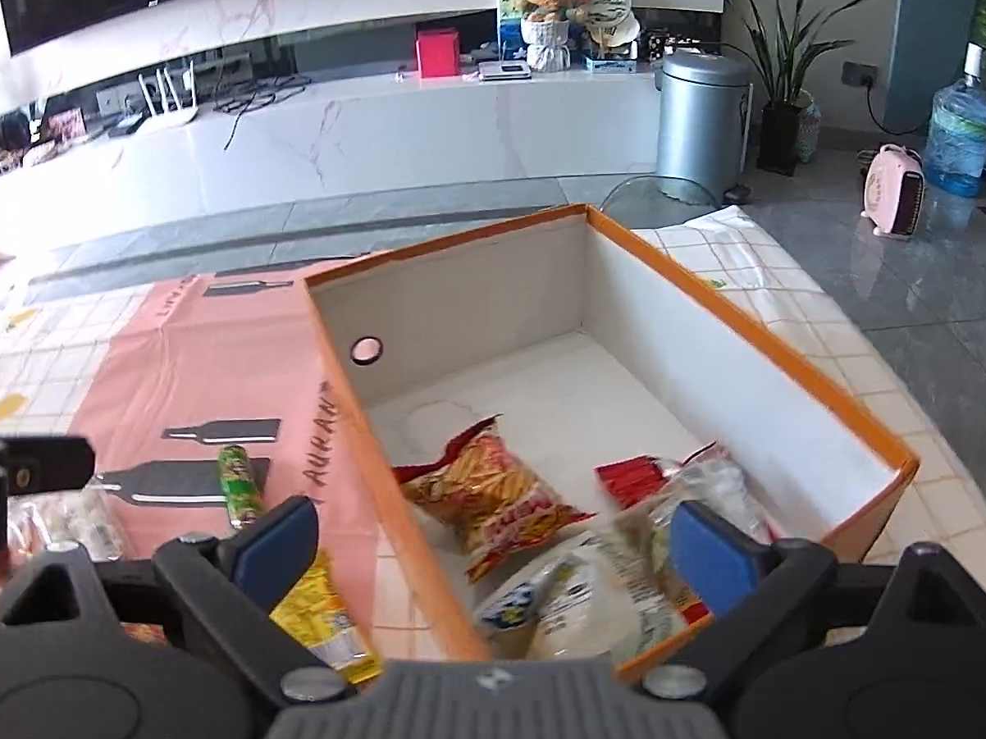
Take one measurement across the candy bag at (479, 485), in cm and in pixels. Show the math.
Physical span ≈ 7.2 cm
Opposite edges: (447, 443), (527, 548)
Span in the image = √((527 − 447)² + (548 − 443)²) = 132 px
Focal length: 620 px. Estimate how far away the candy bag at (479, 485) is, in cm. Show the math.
Depth = focal length × physical span / span in the image = 620 × 7.2 / 132 = 33.8 cm
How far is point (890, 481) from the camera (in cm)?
24.7
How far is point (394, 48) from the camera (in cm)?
172.3
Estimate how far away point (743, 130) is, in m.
1.56
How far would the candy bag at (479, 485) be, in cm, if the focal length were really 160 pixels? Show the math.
Depth = focal length × physical span / span in the image = 160 × 7.2 / 132 = 8.7 cm
